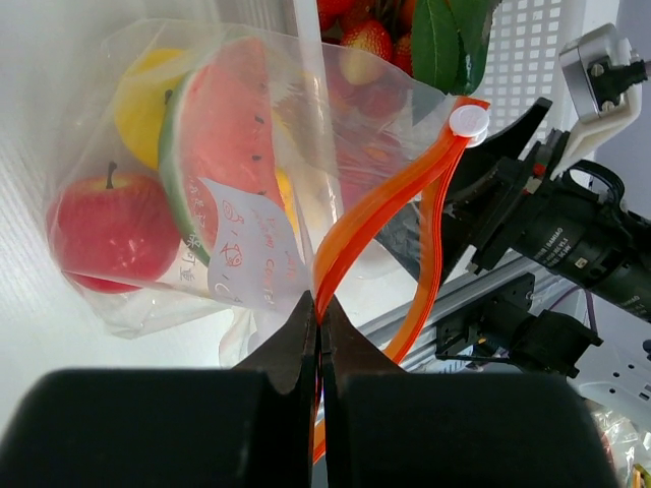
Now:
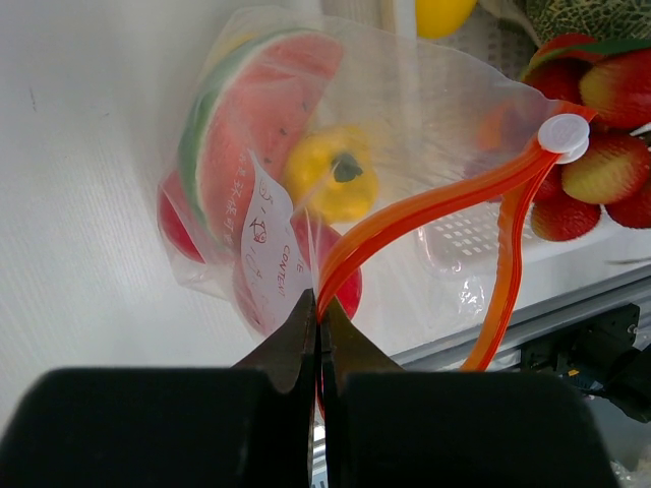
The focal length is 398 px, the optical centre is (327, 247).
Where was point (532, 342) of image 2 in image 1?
[446, 318]
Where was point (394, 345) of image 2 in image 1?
hidden
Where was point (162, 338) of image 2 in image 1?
[50, 368]
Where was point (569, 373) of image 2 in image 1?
[478, 342]
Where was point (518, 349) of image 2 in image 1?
[434, 326]
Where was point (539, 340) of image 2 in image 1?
[453, 314]
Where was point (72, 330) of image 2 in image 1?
out of view
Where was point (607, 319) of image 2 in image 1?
[511, 288]
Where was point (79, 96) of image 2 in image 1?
out of view
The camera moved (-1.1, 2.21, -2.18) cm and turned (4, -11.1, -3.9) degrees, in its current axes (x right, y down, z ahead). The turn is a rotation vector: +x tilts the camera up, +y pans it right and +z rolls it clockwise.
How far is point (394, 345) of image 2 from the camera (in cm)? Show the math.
Same point in image 1: hidden, so can't triangulate
Depth ≈ 45.0 cm
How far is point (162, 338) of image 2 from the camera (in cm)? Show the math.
Same point in image 1: (50, 368)
Lens distortion: small
With the camera's turn undone = (50, 368) rotated by (-4, 11.1, 3.9) degrees = (140, 369)
Disparity in y = 369 - 338 = 31 px
Pixels from centre = 369 - 247 = 122 px
Depth = (focal length × move down - pixels from centre × move ahead) / disparity = (398 × 2.21 - 122 × (-2.18)) / 31 = (879.58 - (-265.96)) / 31 = 1145.54 / 31 = 37.0 cm
